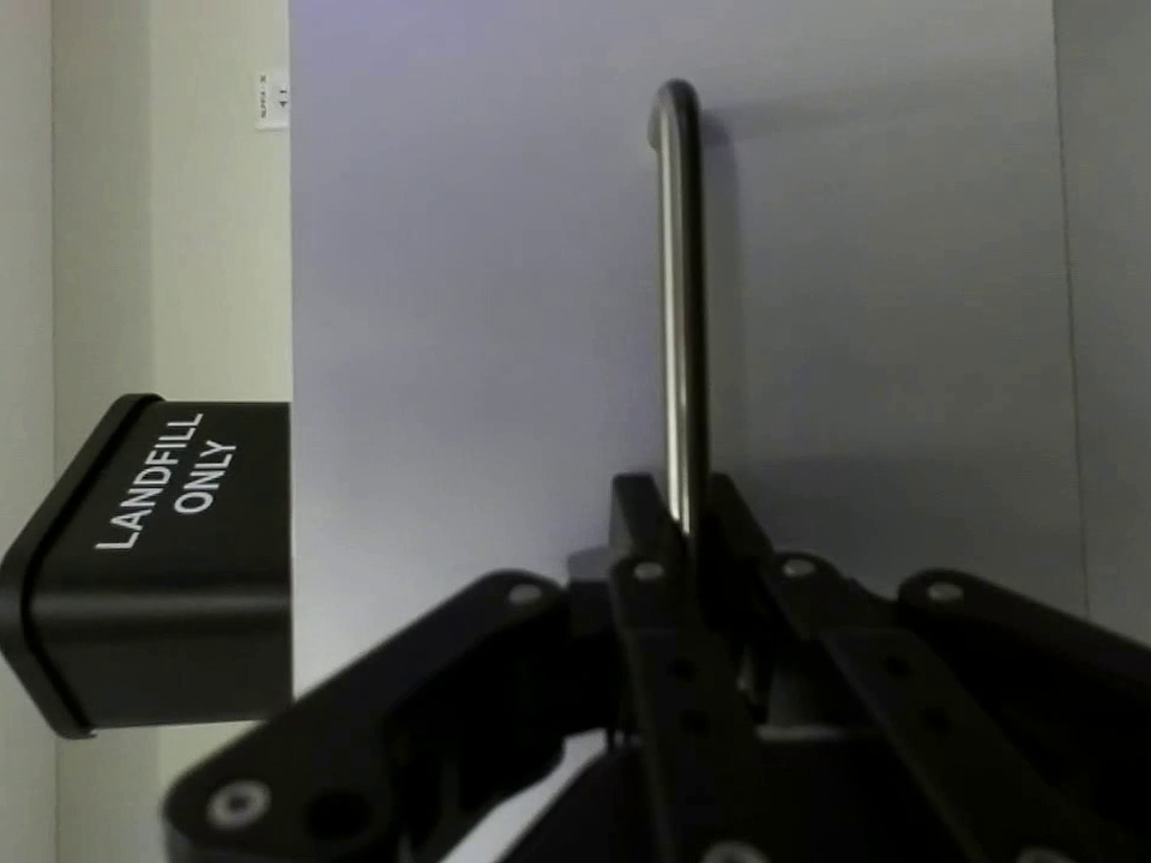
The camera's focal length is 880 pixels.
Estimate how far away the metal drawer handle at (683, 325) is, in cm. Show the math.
Real size: about 8.3 cm
Edge pixels: (672, 80), (693, 541)
Size in pixels = sqrt((693 - 672)^2 + (541 - 80)^2) = 461 px
Distance from the camera = focal length * real size / size in pixels = 880 * 8.3 / 461 = 15.8 cm
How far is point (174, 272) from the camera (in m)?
1.040
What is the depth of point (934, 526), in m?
0.161
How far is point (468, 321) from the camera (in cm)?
17.0
